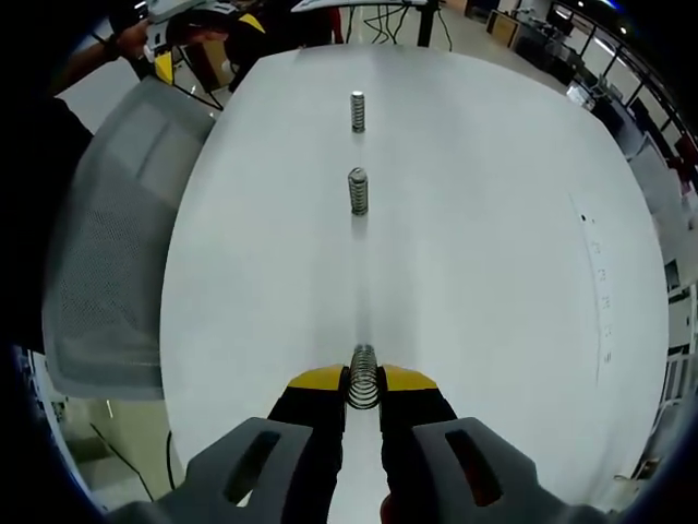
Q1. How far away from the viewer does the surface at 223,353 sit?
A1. 18.5 cm

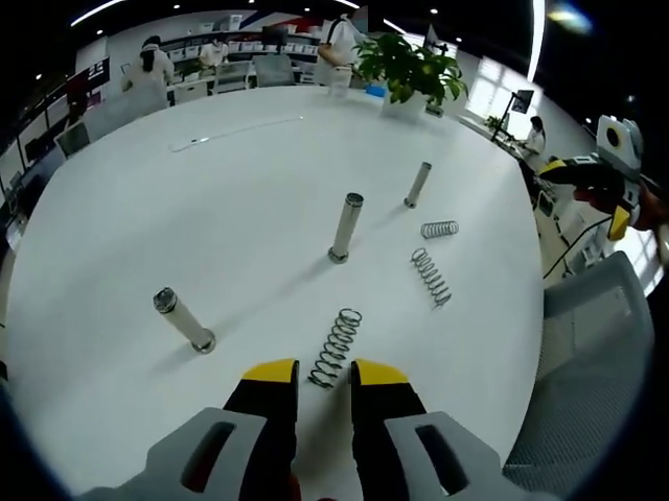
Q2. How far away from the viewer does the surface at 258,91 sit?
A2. 70.3 cm

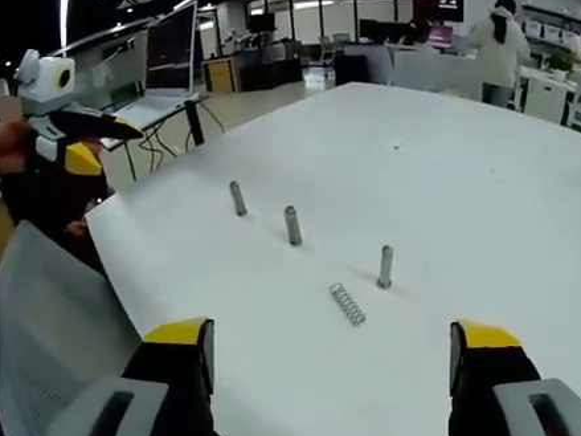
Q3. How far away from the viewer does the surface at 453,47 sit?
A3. 235.8 cm

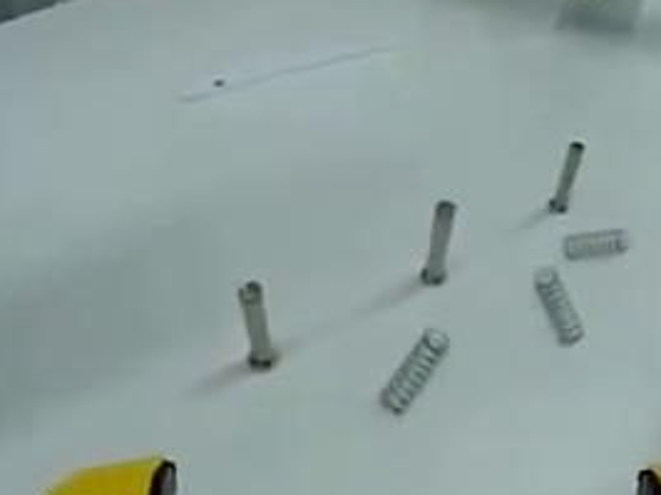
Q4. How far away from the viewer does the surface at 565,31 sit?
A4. 71.7 cm

